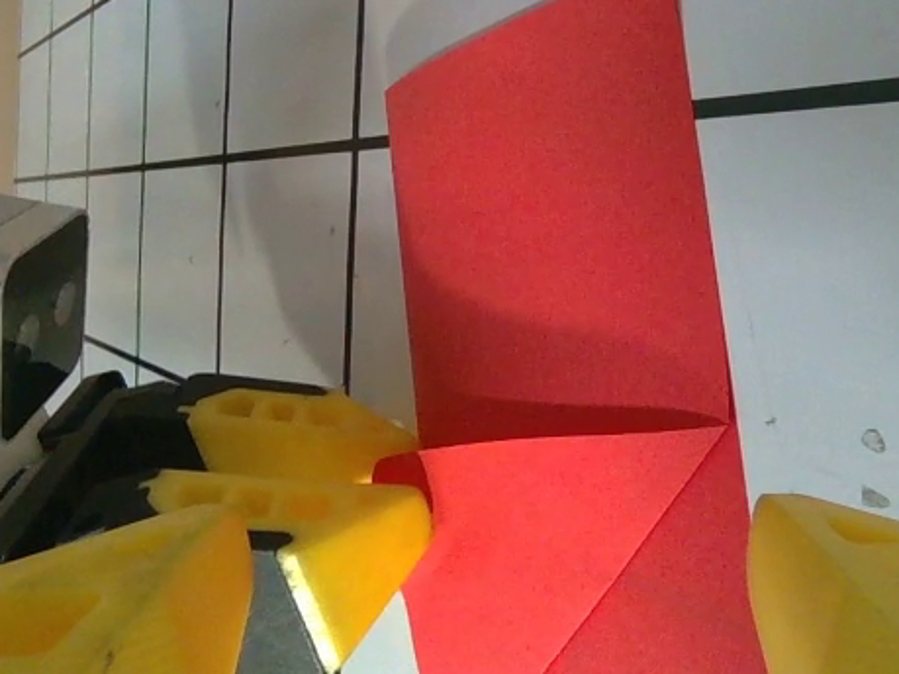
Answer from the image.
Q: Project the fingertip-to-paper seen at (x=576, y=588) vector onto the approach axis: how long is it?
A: About 2.2 in.
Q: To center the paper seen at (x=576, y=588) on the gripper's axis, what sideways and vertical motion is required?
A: Right 0.8 in; down 2.9 in.
